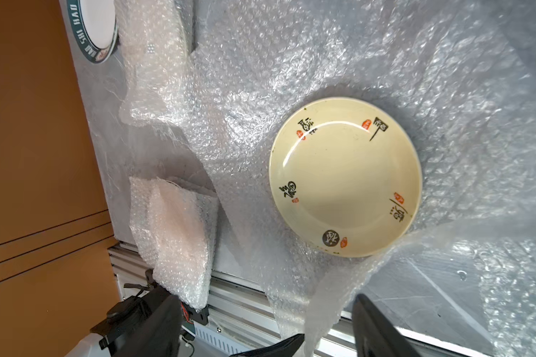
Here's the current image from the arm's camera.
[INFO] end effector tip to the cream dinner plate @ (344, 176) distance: 186 millimeters.
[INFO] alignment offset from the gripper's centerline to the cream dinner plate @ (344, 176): Right: 81 millimeters and down: 29 millimeters.
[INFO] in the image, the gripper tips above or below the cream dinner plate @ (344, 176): Below.
